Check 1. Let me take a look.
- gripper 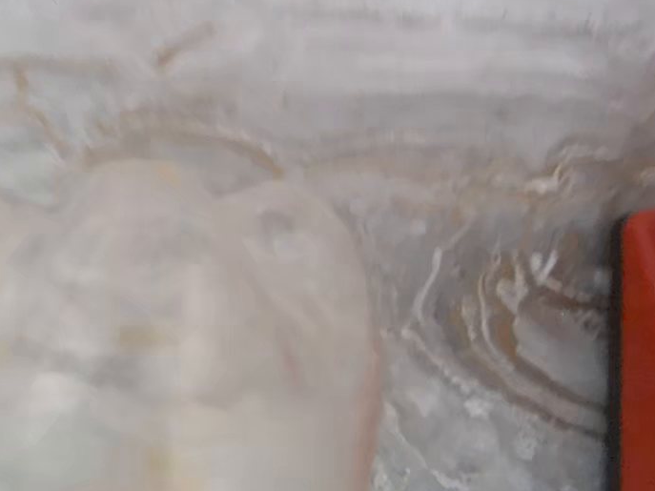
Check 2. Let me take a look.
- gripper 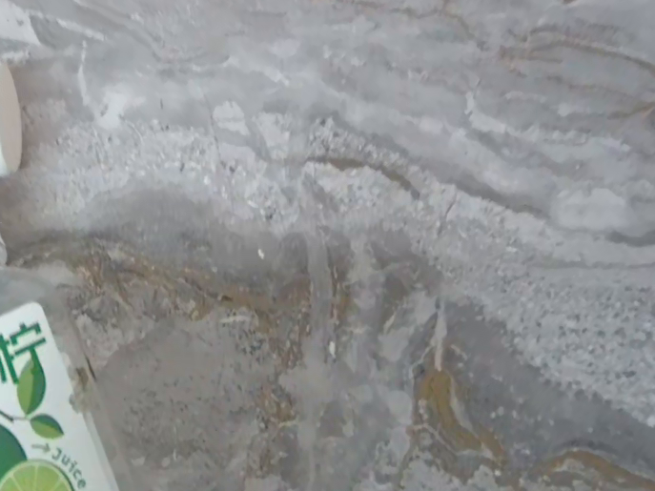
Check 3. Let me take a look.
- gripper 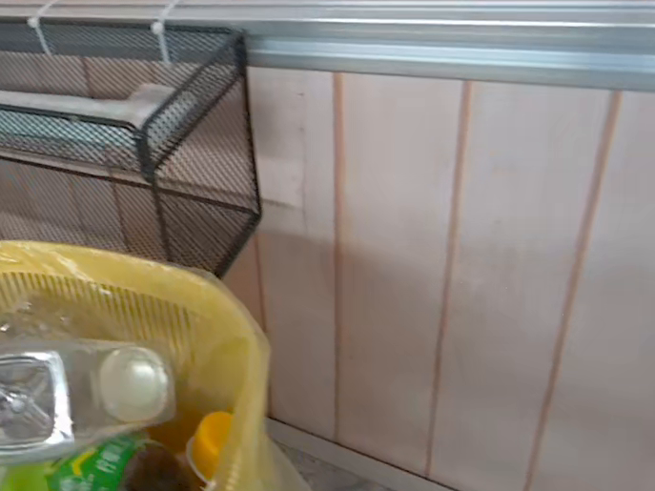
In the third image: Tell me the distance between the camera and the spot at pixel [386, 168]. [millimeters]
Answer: 465 mm or so.
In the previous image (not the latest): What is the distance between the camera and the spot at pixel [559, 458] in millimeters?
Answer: Depth: 221 mm.
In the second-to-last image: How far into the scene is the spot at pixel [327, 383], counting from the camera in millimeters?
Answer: It's about 215 mm away.
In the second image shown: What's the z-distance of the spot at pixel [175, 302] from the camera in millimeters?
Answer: 215 mm, roughly.
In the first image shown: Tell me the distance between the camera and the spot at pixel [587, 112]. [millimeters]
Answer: Somewhere near 226 mm.
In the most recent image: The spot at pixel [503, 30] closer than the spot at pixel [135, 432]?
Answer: No
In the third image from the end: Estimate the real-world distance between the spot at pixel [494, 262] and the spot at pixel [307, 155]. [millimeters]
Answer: Around 59 mm, point to point.
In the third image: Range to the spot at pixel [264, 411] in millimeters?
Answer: I'd estimate 270 mm.
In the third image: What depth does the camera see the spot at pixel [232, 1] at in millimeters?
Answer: Looks like 396 mm.
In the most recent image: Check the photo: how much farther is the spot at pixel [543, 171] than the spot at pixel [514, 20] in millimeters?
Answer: 84 mm more distance.
